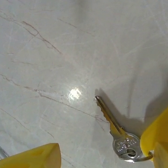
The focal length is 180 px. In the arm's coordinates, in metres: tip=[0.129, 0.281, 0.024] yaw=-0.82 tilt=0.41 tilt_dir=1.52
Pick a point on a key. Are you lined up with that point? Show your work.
Key: pixel (114, 129)
Going straight down, the gripper lands at: (113, 140)
Gap right in the picture ≈ 0.000 m
Gap up in the picture ≈ 0.006 m
Picture right, in the arm's axes = (cos(yaw), sin(yaw)) = (cos(-0.82), sin(-0.82)) = (0.682, -0.731)
Picture up, in the arm's axes = (-sin(yaw), cos(yaw)) = (0.731, 0.682)
Move = gap right × picture right + gap up × picture up = 0.000 × (0.682, -0.731) + 0.006 × (0.731, 0.682) = (0.004, 0.004) m
New position = tip + move = (0.129, 0.281) + (0.004, 0.004) = (0.133, 0.285) m
Distance to move = √(0.004² + 0.004²) = 0.006 m
Lined up (within 0.02 m)? 0.006 < 0.02, so yes
